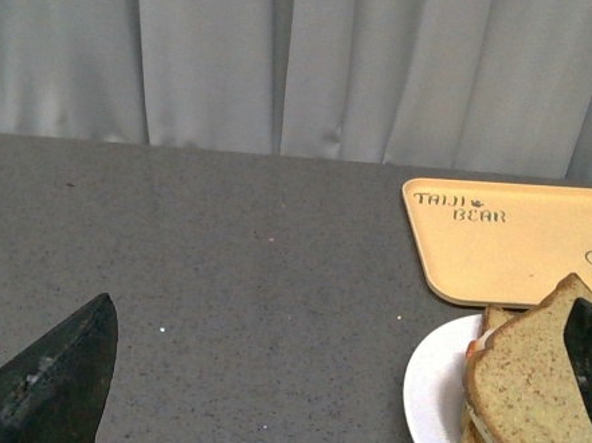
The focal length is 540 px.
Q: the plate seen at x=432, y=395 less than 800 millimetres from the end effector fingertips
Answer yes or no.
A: yes
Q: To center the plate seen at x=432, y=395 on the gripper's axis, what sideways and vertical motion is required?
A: right 97 millimetres, then down 240 millimetres
